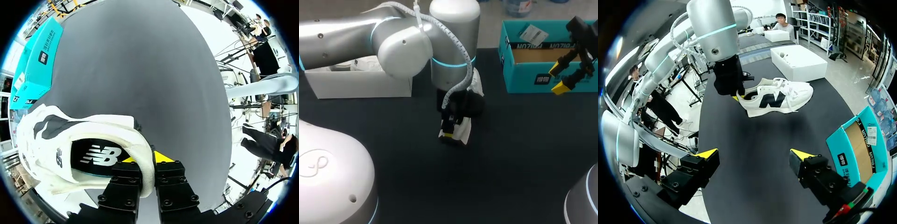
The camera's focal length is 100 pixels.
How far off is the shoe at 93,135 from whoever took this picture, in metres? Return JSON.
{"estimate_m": 0.080}
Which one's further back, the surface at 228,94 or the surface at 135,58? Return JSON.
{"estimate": "surface at 228,94"}
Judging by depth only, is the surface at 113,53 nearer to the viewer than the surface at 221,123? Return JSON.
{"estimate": true}
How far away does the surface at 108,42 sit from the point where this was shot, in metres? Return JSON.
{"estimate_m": 0.256}
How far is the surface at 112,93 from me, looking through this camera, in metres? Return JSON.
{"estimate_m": 0.263}
